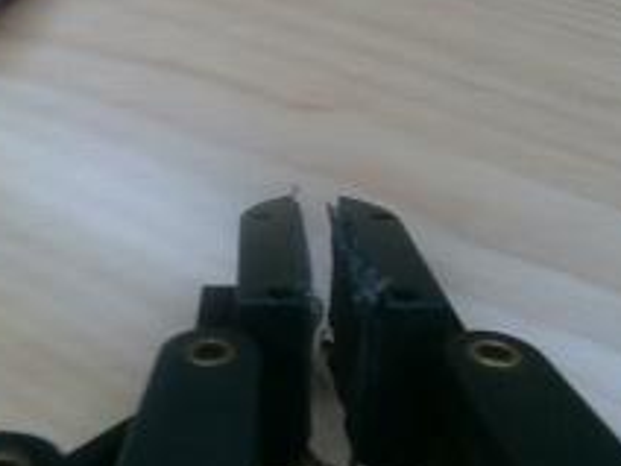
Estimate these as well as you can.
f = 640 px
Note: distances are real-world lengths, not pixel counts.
Input: The point at <449, 335> is how far from the point at <186, 426>? Roughly is fine. Tell me briefly.
Output: About 3 cm.
Input: The point at <604, 177> is how far from the camera? Roughly is fine. Tell me briefly.
Output: Approximately 14 cm.
Input: Please tell me whether the point at <434, 247> or the point at <186, 426> is farther from the camera. Tell me briefly.
Output: My answer is the point at <434, 247>.
Input: Checking: how far is the point at <449, 335> from my camera right now? Roughly is fine. Tell me briefly.
Output: Somewhere near 8 cm.
Input: Can you tell how far the point at <136, 238> is from the camera? Roughly is fine. Tell me briefly.
Output: The point at <136, 238> sits about 13 cm away.
